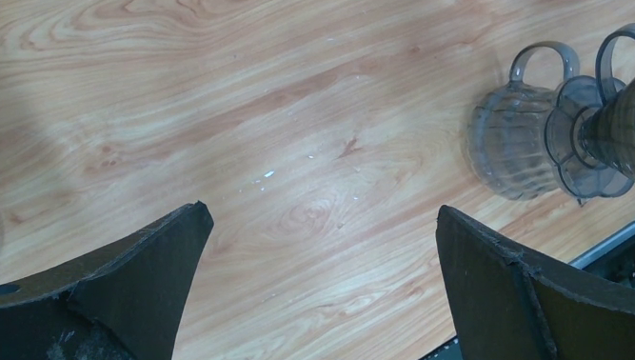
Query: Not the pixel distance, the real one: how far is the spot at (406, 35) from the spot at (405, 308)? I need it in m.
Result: They're about 0.249 m apart.
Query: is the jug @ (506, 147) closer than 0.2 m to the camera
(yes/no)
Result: No.
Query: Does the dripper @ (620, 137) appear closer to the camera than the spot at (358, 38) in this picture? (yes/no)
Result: Yes.
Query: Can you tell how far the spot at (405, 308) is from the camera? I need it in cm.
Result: That's 37.7 cm.
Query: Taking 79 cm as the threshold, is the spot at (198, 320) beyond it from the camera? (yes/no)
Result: No.
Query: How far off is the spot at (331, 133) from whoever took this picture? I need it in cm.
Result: It's 35.7 cm away.
